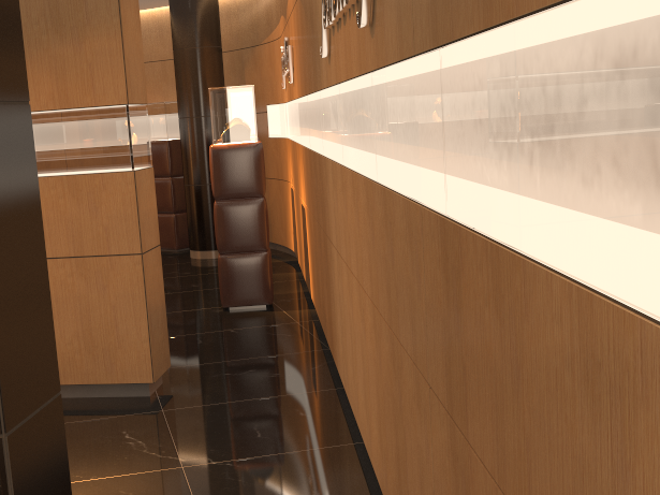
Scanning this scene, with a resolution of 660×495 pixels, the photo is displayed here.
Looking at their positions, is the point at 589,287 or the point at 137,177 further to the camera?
the point at 137,177

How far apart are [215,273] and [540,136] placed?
9353 millimetres

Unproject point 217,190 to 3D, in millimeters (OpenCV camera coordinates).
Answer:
(-1001, -505, 8410)

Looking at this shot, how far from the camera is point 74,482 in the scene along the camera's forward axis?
4.60 m

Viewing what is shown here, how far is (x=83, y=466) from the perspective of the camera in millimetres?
4819

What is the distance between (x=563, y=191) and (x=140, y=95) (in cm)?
481

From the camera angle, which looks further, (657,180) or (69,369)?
(69,369)

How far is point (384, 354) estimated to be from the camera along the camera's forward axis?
144 inches

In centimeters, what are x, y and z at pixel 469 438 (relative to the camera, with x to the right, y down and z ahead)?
(32, 44, 224)

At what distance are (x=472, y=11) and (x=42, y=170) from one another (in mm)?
4408

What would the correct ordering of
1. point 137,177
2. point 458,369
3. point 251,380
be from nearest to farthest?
point 458,369 < point 137,177 < point 251,380

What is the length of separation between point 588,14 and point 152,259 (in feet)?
16.3

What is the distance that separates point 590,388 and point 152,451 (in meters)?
3.94

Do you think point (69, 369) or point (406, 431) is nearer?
point (406, 431)

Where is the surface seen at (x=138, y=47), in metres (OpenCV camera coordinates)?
(-1.21, -1.26, 5.96)

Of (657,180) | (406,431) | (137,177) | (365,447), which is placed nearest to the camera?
(657,180)

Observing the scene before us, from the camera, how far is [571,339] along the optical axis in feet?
4.81

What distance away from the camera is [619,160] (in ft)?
4.09

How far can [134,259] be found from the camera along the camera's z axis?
5.84m

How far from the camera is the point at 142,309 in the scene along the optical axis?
5887 mm

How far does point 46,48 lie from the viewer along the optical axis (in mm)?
5701

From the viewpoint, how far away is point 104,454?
4985 millimetres

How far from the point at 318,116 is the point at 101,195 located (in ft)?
4.91
